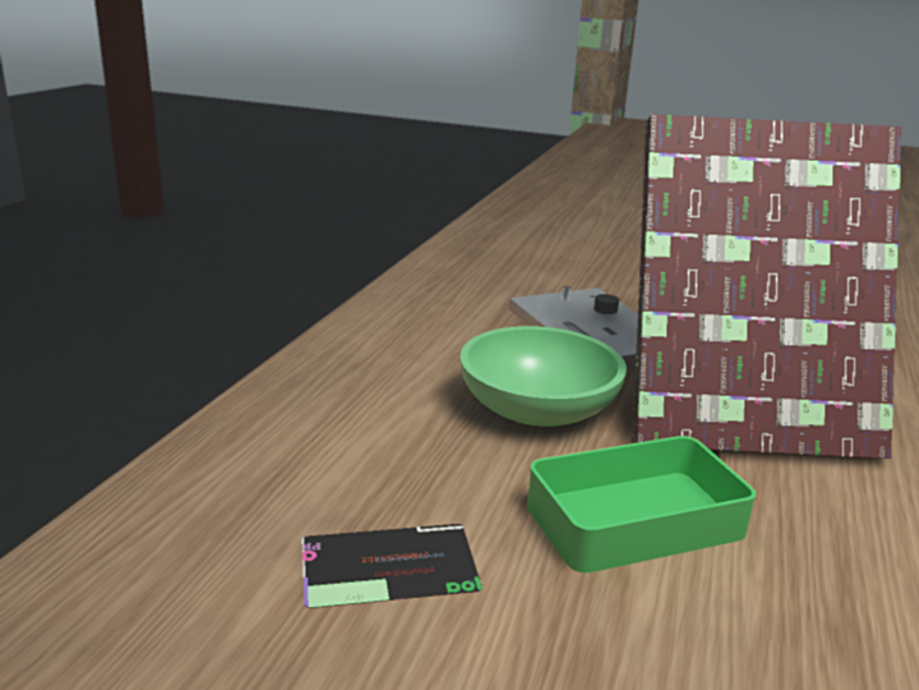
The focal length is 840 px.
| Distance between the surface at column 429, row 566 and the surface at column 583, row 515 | 9.6 cm |
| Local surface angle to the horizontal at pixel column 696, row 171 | 63° |
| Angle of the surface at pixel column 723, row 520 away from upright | 0° |
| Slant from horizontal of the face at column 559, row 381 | 34° |
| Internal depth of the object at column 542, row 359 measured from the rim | 3.6 cm |
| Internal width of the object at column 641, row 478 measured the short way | 6.3 cm |
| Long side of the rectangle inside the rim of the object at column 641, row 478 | 10.5 cm |
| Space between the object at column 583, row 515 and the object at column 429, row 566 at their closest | 4.1 cm |
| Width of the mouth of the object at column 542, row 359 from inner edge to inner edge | 10.1 cm |
